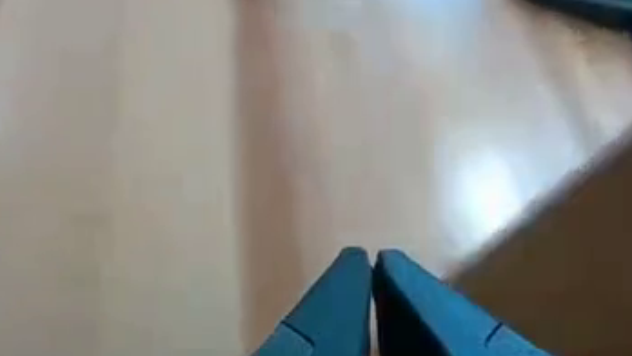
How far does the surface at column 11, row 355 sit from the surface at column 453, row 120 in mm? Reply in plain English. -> It comes to 179 mm.
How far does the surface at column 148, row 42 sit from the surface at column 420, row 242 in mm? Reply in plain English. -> It comes to 113 mm.
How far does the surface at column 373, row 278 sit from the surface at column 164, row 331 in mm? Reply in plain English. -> It comes to 77 mm.
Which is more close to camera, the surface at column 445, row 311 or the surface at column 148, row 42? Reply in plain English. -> The surface at column 445, row 311 is the nearer one.
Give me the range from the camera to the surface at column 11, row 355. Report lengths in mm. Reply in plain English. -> Roughly 134 mm.
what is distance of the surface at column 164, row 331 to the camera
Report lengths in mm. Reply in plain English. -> Close to 150 mm.
